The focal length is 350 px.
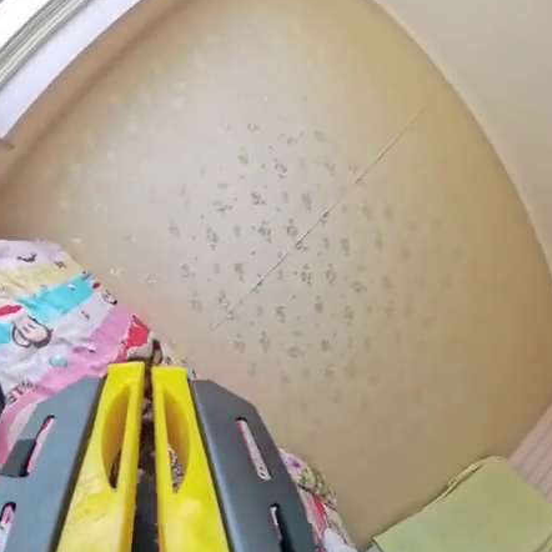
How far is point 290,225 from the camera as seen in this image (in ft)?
5.82

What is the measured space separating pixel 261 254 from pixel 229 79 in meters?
0.88

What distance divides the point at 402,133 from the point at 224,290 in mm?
1288

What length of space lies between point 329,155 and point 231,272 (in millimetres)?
766

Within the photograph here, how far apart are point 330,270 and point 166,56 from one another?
1317 millimetres

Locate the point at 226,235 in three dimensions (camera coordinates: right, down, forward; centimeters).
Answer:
(-22.6, -19.4, 170.5)

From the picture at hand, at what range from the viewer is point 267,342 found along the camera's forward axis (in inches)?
69.68

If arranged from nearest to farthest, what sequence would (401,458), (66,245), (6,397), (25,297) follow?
(6,397), (25,297), (66,245), (401,458)

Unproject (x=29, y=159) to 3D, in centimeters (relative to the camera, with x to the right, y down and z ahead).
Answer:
(-112.2, -65.2, 143.3)

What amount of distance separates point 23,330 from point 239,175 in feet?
4.08

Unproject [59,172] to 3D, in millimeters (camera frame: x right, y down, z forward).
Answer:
(-988, -561, 1497)

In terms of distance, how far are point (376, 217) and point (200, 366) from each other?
1.17 m

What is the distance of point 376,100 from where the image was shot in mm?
1851

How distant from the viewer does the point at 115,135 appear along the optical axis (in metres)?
1.56

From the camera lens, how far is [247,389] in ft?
5.75

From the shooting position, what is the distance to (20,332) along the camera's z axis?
694 mm

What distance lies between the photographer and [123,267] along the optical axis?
1.60 metres

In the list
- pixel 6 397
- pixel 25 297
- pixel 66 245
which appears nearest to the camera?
pixel 6 397

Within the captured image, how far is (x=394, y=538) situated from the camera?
6.203 feet

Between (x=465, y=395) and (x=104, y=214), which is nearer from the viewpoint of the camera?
(x=104, y=214)

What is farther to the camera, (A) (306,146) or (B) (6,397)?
(A) (306,146)

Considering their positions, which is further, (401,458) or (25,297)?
(401,458)

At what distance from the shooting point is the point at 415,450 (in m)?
2.01
